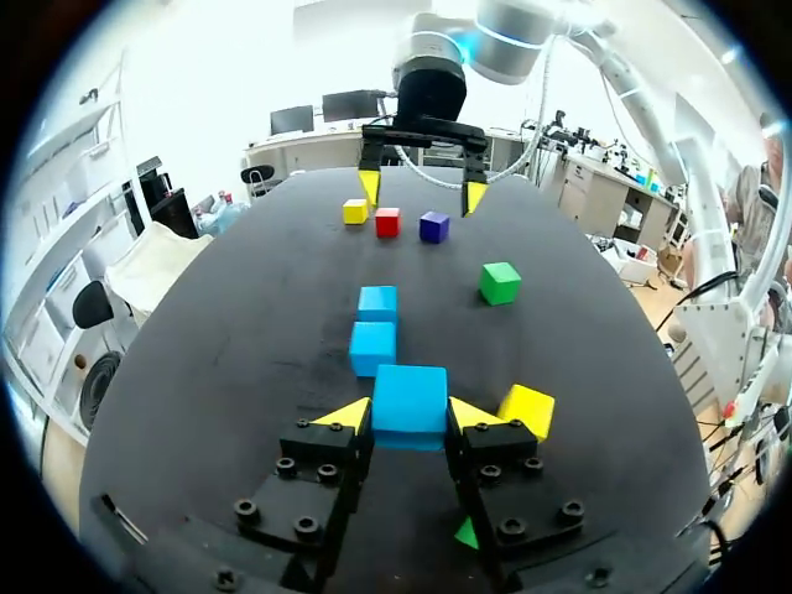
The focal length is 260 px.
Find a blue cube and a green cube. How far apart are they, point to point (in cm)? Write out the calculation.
Blue cube: pixel (411, 395), depth: about 10.0 cm
Green cube: pixel (499, 285), depth: about 23.5 cm
Gap in the image plane: about 10.0 cm
Depth gap = 23.5 - 10.0 = 13.5 cm
Total distance = sqrt(gap in the image plane^2 + depth gap^2) = sqrt(10.0^2 + 13.5^2) = 16.8 cm
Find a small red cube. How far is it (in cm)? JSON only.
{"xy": [389, 219], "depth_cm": 33.6}
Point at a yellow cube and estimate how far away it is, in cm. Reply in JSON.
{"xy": [526, 405], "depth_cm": 14.3}
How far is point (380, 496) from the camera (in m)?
0.127
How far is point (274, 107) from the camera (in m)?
2.144
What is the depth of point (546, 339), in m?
0.220
